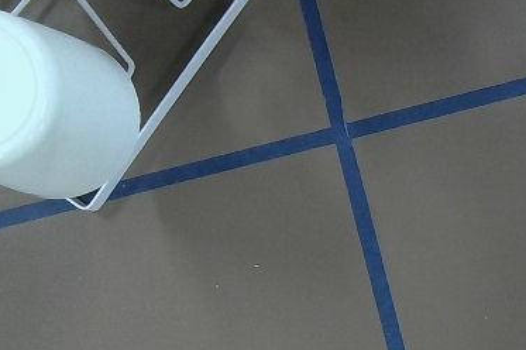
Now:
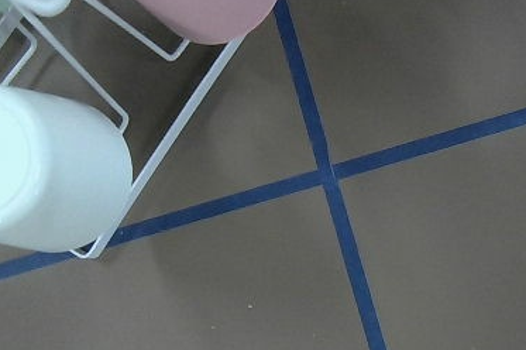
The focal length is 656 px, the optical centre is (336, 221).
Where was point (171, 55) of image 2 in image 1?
[181, 2]
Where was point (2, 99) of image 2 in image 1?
[9, 27]
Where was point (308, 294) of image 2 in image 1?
[316, 256]
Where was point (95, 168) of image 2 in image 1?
[102, 109]
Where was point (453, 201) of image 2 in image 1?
[469, 165]
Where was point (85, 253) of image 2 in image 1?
[85, 205]
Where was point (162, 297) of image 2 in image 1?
[165, 254]
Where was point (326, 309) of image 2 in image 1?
[334, 273]
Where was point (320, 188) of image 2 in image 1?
[333, 147]
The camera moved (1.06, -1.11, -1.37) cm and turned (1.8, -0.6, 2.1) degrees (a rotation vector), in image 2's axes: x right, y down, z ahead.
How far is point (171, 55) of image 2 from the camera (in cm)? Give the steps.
In image 1: (181, 2)
Lens distortion: small
Without the rotation = (181, 2) rotated by (-1.8, 0.6, -2.1) degrees = (182, 31)
Disparity in y = 31 − 55 = -24 px
Pixels from centre = 31 − 221 = -190 px
Depth = (focal length × move down − pixels from centre × move ahead) / disparity = (656 × (-1.11) − (-190) × (-1.37)) / (-24) = (-728.16 − 260.3) / (-24) = -988.46 / (-24) = 41.2 cm
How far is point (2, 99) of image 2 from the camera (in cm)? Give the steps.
In image 1: (9, 27)
Lens distortion: small
Without the rotation = (9, 27) rotated by (-1.8, 0.6, -2.1) degrees = (14, 62)
Disparity in y = 62 − 99 = -37 px
Pixels from centre = 62 − 221 = -159 px
Depth = (focal length × move down − pixels from centre × move ahead) / disparity = (656 × (-1.11) − (-159) × (-1.37)) / (-37) = (-728.16 − 217.83) / (-37) = -945.99 / (-37) = 25.6 cm
